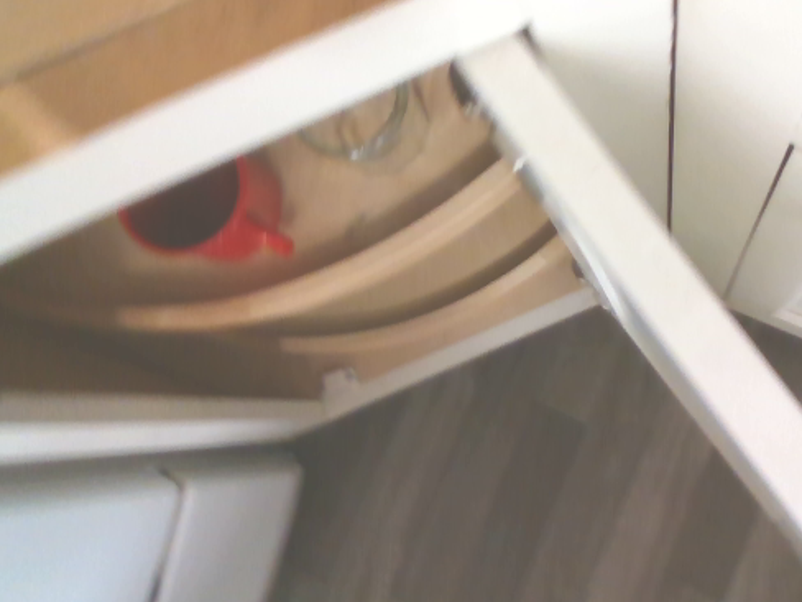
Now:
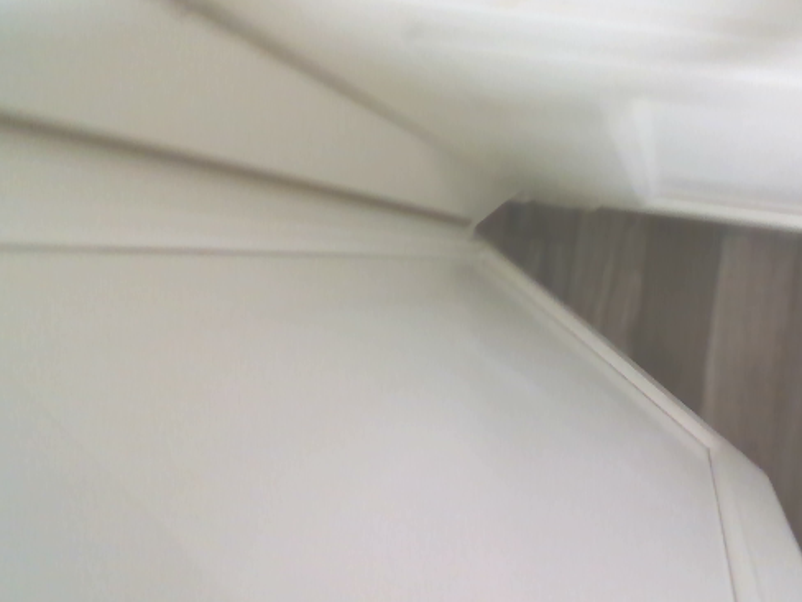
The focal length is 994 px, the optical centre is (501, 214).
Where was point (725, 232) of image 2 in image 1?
out of view
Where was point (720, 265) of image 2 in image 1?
out of view
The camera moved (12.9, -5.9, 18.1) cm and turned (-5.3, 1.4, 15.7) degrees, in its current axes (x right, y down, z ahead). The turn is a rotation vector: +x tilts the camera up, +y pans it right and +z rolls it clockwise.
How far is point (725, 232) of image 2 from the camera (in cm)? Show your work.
Same point in image 1: out of view, so can't triangulate
Depth by eye ≈ 95.1 cm
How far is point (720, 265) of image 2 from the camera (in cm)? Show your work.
Same point in image 1: out of view, so can't triangulate
Depth by eye ≈ 95.1 cm
